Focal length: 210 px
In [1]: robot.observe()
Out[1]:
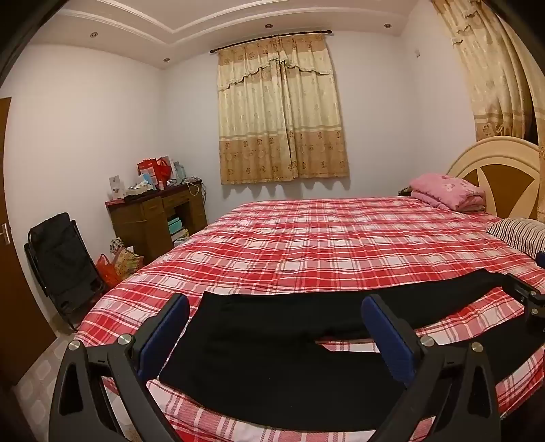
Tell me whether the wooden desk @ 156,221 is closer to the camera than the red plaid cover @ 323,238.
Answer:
No.
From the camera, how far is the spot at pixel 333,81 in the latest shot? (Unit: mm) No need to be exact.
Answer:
The camera sees the spot at pixel 333,81 in the latest shot at a depth of 1871 millimeters.
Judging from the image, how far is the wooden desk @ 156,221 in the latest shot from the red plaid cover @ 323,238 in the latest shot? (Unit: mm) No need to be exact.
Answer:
A straight line from the wooden desk @ 156,221 in the latest shot to the red plaid cover @ 323,238 in the latest shot would be 1684 millimeters long.
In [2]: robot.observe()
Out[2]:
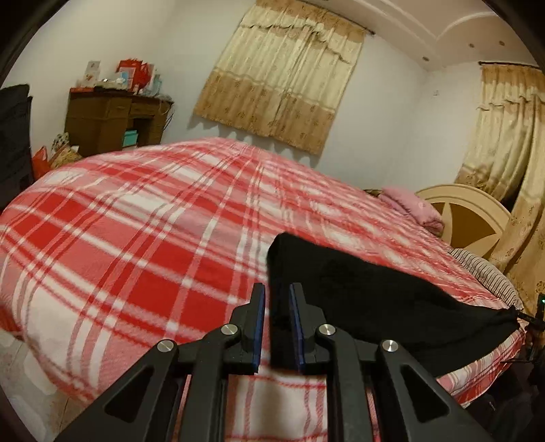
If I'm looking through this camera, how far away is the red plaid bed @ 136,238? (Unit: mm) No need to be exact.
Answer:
The camera sees the red plaid bed @ 136,238 at a depth of 152 millimeters.
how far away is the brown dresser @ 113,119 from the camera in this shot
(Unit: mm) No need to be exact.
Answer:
The camera sees the brown dresser @ 113,119 at a depth of 1057 millimeters.
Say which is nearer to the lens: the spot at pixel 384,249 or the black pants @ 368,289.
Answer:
Comparing the spot at pixel 384,249 with the black pants @ 368,289, the nearer to the camera is the black pants @ 368,289.
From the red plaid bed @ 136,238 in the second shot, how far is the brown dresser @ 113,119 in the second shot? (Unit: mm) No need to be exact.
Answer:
The red plaid bed @ 136,238 in the second shot and the brown dresser @ 113,119 in the second shot sit about 1690 millimeters from each other.
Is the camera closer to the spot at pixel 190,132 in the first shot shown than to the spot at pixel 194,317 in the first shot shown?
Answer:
No.
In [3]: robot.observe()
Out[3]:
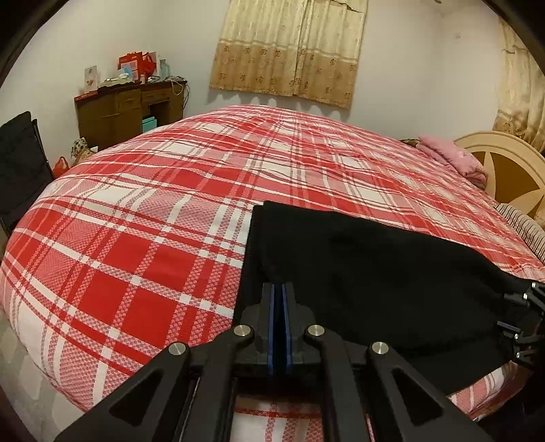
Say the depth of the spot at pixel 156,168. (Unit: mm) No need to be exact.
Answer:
The spot at pixel 156,168 lies at roughly 228 millimeters from the camera.
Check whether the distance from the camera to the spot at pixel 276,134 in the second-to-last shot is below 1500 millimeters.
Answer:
No.
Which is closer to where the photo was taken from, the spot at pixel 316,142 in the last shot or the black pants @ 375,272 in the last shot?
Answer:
Comparing the spot at pixel 316,142 in the last shot with the black pants @ 375,272 in the last shot, the nearer to the camera is the black pants @ 375,272 in the last shot.
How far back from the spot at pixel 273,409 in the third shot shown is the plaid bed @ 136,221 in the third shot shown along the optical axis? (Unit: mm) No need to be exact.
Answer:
How much farther the plaid bed @ 136,221 in the third shot shown is than the spot at pixel 273,409 in the third shot shown from the camera: 63 millimeters.
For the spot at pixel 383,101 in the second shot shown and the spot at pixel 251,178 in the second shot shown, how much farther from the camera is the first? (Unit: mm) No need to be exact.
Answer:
Compared with the spot at pixel 251,178 in the second shot shown, the spot at pixel 383,101 in the second shot shown is farther from the lens by 1469 millimeters.
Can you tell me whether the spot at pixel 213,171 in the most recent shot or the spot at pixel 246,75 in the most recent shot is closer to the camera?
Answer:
The nearer to the camera, of the spot at pixel 213,171 in the most recent shot and the spot at pixel 246,75 in the most recent shot, is the spot at pixel 213,171 in the most recent shot.
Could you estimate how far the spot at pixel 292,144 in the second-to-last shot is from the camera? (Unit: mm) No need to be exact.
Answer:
The estimated depth of the spot at pixel 292,144 in the second-to-last shot from the camera is 2208 millimeters.
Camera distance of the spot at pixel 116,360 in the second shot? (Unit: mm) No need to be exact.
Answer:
The spot at pixel 116,360 in the second shot sits 73 millimeters from the camera.
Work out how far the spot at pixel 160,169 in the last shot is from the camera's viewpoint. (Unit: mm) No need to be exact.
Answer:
The z-distance from the camera to the spot at pixel 160,169 in the last shot is 226 millimeters.
